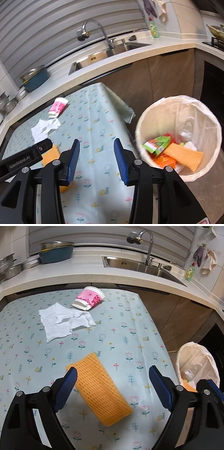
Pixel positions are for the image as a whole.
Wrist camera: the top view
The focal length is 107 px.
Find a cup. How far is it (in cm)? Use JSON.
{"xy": [59, 107], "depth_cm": 41.7}
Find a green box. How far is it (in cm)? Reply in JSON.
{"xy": [157, 144], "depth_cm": 27.3}
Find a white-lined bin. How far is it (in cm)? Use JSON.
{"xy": [178, 107], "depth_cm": 27.2}
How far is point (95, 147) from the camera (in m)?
0.243
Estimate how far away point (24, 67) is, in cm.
89.4
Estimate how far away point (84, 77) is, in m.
0.499
